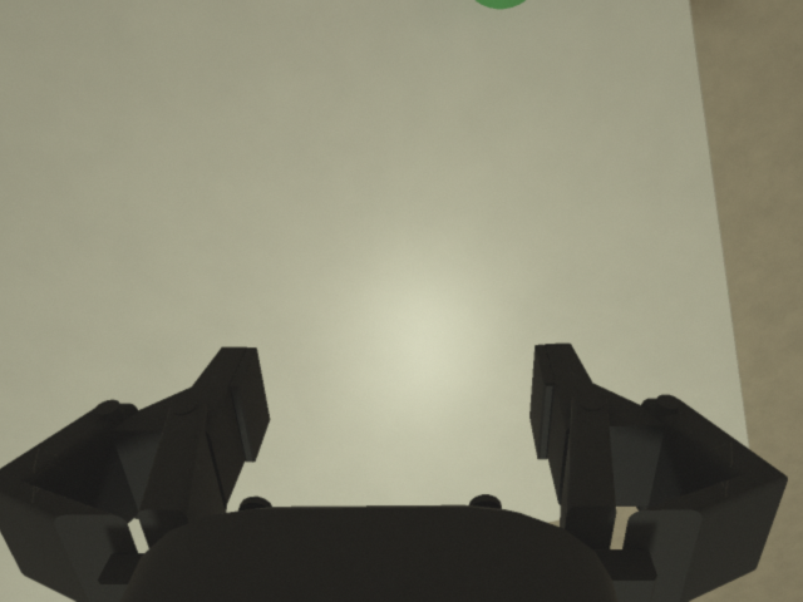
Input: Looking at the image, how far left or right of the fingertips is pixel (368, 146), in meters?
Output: I'd say 0.052 m left.
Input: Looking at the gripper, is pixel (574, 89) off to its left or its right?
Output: Right, as far as I can tell.
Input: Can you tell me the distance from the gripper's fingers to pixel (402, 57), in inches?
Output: 16.9 in, roughly.
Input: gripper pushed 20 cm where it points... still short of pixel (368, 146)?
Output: yes
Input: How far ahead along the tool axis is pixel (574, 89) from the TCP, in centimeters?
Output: Approx. 42.6 cm.
